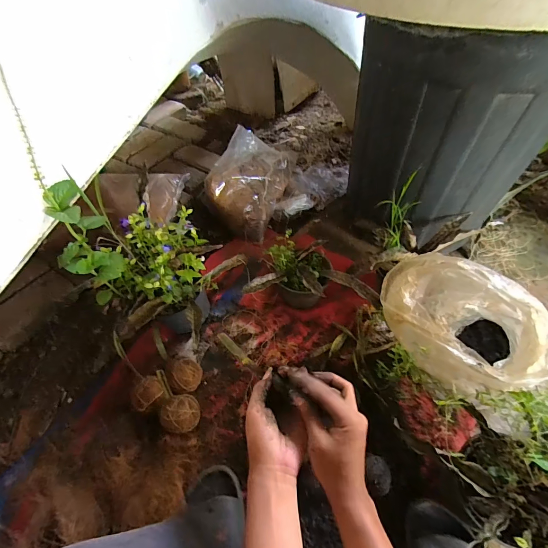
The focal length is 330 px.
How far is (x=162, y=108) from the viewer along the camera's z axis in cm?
139.5

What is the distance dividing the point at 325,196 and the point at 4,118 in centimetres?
78.3

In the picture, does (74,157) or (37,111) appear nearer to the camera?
(37,111)

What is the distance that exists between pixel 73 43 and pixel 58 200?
0.261 meters

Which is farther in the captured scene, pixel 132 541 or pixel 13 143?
pixel 13 143

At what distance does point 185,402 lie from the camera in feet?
2.028

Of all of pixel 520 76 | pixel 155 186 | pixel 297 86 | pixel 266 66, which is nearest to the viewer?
pixel 520 76

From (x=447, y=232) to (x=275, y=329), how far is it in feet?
1.482

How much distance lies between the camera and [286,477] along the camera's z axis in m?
0.340

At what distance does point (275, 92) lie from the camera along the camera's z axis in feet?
4.373

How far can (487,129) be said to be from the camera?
0.585 meters

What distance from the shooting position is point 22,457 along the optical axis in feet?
2.104

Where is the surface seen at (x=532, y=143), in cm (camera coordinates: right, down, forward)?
(50.5, -25.6, 63.6)

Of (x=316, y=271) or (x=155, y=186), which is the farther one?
(x=155, y=186)

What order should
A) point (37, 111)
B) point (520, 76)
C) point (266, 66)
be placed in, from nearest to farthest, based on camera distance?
point (37, 111) < point (520, 76) < point (266, 66)

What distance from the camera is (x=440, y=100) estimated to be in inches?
22.69

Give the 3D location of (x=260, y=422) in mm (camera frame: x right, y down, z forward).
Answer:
(-15, 164, 358)

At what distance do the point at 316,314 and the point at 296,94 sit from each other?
1106mm

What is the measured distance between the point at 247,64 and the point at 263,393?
1352mm

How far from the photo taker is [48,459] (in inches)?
23.48

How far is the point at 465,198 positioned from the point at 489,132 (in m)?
0.156

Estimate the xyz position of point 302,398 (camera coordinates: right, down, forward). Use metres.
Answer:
(0.032, 0.139, 0.365)

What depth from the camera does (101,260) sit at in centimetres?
57.4
